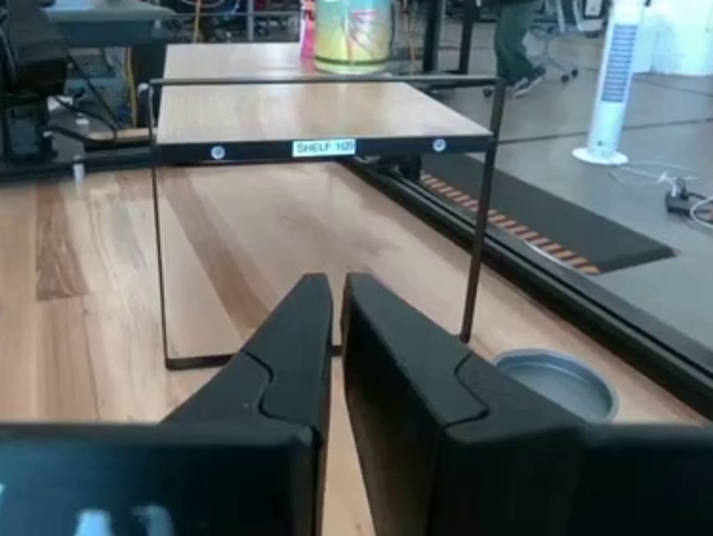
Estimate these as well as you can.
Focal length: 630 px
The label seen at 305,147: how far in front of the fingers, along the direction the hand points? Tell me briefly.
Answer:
24.1 centimeters more.
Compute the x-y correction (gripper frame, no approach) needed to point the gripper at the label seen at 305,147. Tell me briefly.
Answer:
Go 0.3 centimeters right and 4.1 centimeters down.
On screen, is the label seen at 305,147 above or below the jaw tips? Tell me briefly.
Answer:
The label seen at 305,147 appears above the jaw tips in the image.
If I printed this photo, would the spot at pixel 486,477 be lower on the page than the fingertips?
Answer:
Yes.
